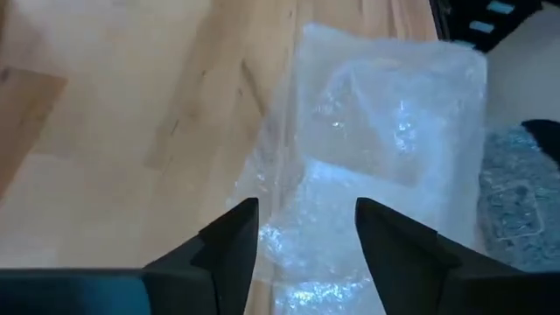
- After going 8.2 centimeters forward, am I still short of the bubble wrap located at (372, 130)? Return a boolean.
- true
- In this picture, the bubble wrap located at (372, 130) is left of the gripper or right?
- Right for the bubble wrap located at (372, 130).
